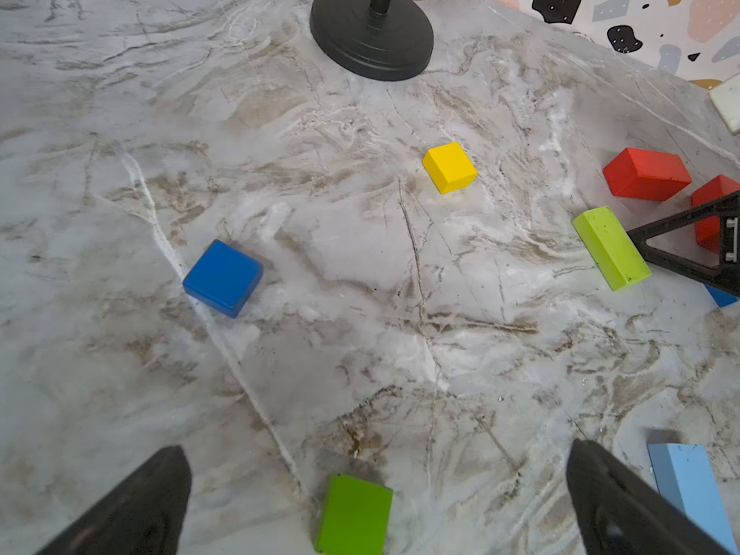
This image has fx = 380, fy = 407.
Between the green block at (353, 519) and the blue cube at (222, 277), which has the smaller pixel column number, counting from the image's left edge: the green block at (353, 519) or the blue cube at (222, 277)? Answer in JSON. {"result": "the blue cube"}
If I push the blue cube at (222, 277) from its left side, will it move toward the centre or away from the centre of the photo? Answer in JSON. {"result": "toward the centre"}
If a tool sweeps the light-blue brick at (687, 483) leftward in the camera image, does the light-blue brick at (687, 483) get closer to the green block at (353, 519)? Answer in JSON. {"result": "yes"}
